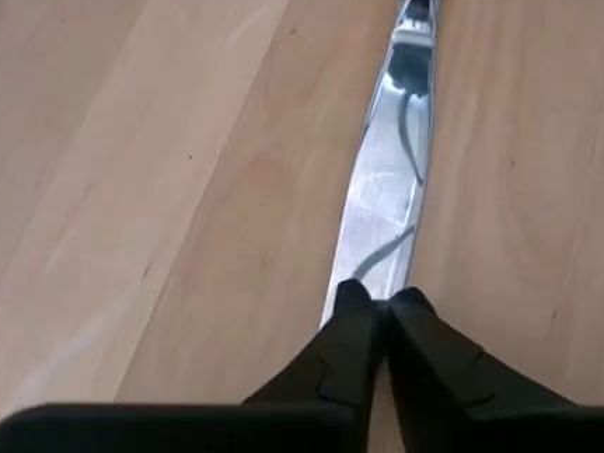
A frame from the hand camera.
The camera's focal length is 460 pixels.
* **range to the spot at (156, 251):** 9.8 centimetres
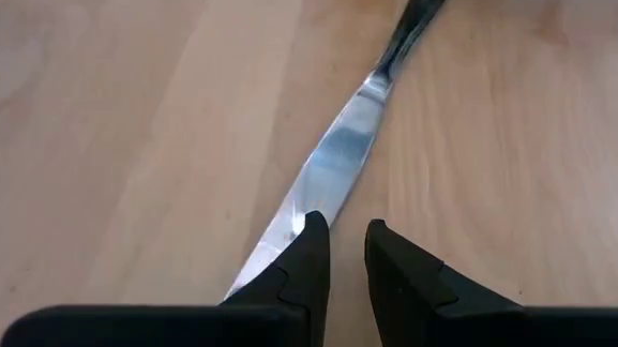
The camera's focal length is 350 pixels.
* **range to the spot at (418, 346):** 6.8 centimetres
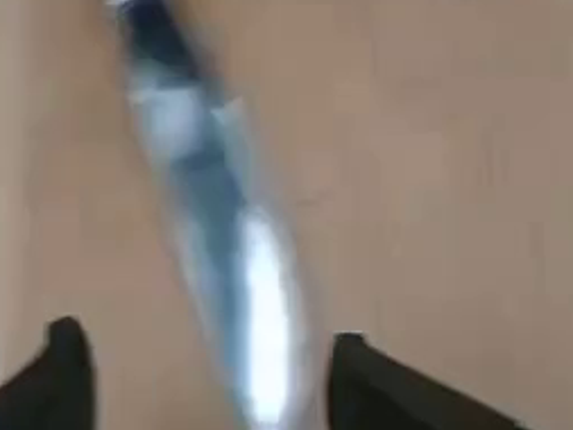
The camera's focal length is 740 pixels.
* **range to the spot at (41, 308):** 14.6 centimetres
